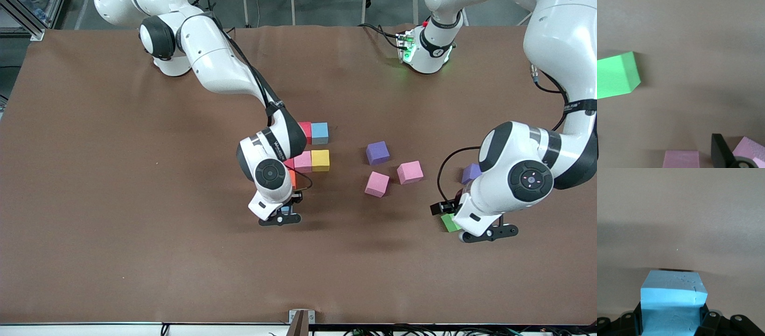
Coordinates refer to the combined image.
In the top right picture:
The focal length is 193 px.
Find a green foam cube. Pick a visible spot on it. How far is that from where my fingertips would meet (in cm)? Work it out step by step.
Where the fingertips would meet: pixel (654, 144), depth ≈ 16.4 cm
Green foam cube: pixel (612, 75), depth ≈ 29.2 cm
Ahead = object depth − fingertip depth = 29.2 − 16.4 = 12.8 cm
Right of the fingertips ≈ -7.2 cm
Down from the fingertips ≈ -5.7 cm
Distance = √(ahead² + right² + down²) = √(12.8² + (-7.2)² + (-5.7)²) = 15.8 cm
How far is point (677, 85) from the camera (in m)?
0.348
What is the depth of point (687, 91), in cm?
34.8
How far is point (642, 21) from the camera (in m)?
0.331
